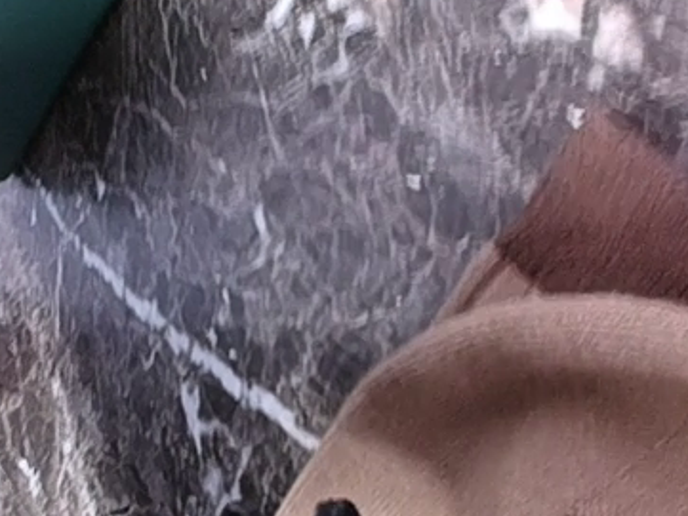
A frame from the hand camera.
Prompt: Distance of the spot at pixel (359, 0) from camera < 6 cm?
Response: Nope

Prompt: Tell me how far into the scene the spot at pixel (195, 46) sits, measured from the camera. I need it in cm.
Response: 18.7 cm

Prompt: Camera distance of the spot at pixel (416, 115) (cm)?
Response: 12.7 cm

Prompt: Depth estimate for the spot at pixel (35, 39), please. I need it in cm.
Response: 22.2 cm

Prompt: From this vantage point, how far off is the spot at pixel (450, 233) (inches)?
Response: 4.7 in

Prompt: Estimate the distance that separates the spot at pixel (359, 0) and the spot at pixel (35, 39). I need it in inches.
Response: 5.8 in

